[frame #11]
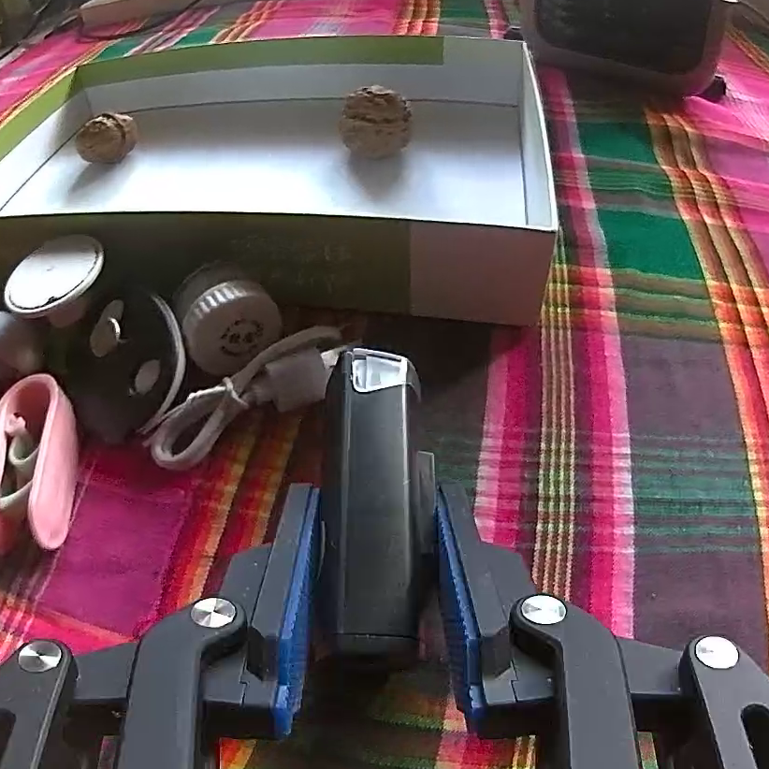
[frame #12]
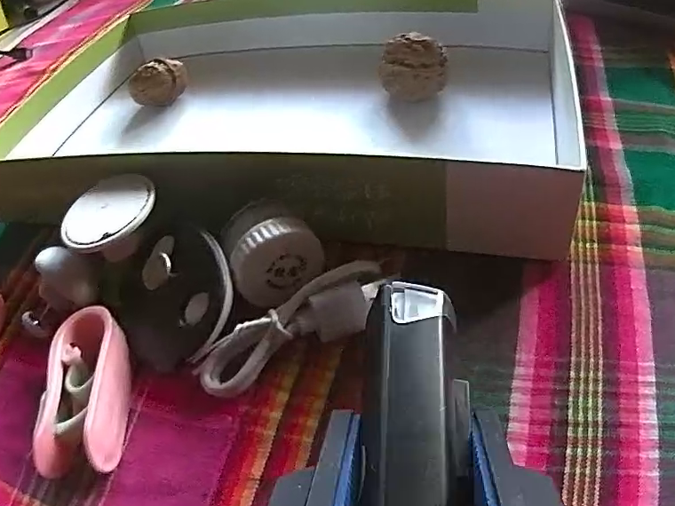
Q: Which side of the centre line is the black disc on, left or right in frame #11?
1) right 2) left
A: 2)
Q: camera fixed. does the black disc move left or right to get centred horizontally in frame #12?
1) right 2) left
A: 1)
